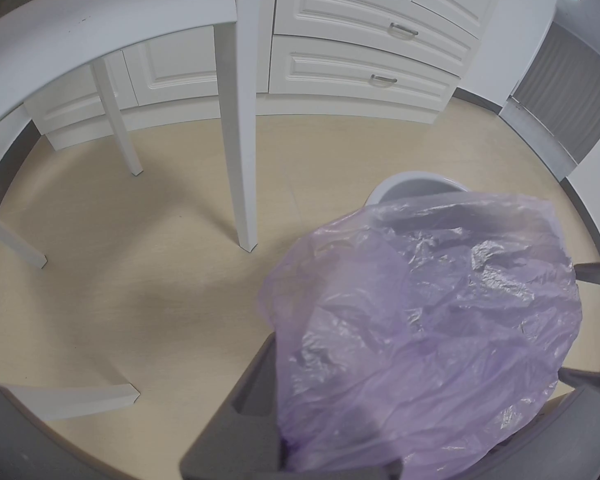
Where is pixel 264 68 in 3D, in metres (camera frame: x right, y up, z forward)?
(-0.097, 0.489, 0.489)

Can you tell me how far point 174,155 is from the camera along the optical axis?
0.489 metres

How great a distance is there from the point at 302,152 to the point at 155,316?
522 mm

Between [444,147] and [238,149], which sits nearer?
[238,149]

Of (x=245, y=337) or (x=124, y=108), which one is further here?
(x=124, y=108)

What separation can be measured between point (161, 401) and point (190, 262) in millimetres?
244

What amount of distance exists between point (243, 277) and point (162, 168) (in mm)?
365

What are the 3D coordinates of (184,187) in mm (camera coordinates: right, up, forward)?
(-268, 120, 443)

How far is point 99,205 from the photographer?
1.242 feet

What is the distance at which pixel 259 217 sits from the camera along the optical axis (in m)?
0.438

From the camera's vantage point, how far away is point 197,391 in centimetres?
26.5

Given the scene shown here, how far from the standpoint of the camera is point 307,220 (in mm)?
452

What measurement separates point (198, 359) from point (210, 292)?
0.113 meters

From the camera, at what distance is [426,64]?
550mm

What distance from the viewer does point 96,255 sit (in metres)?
0.325

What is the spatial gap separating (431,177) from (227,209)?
1.232ft

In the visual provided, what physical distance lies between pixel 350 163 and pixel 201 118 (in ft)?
1.622

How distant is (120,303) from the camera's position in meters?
0.299

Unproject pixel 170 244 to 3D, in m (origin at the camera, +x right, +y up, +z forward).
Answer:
(-0.252, -0.012, 0.372)

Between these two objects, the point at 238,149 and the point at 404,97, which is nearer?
the point at 238,149

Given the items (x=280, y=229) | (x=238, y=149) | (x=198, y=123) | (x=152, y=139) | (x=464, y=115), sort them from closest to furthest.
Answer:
(x=238, y=149) < (x=280, y=229) < (x=152, y=139) < (x=198, y=123) < (x=464, y=115)

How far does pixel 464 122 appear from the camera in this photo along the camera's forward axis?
1.003 m

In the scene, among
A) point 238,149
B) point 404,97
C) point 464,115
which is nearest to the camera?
point 238,149
